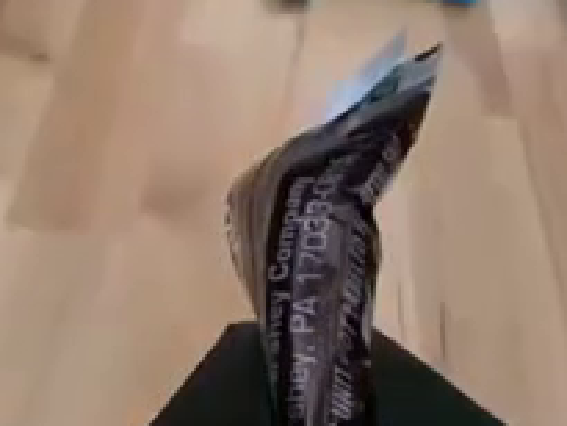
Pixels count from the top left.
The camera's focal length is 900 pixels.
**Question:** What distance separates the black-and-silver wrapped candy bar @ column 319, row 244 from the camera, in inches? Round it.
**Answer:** 3 inches

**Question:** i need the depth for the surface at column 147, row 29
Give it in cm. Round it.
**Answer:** 37 centimetres

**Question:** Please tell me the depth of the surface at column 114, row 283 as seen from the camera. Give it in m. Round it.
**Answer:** 0.27 metres

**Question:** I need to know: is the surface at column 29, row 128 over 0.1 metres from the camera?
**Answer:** yes

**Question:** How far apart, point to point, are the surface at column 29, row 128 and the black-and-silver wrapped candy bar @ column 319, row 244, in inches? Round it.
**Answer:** 10 inches

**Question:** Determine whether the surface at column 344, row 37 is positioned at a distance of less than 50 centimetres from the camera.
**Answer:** yes

